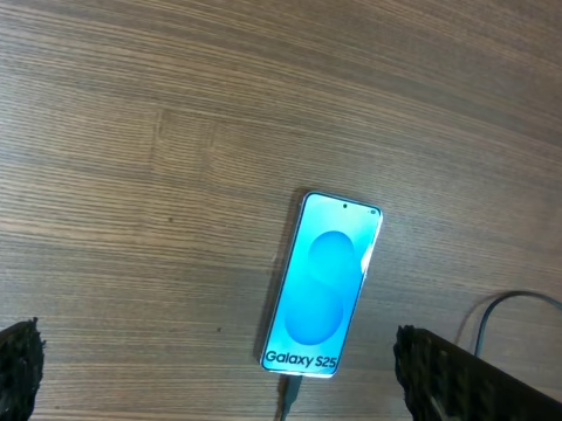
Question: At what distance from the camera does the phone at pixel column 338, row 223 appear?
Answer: 29.4 centimetres

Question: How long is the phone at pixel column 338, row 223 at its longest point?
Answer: 14.6 centimetres

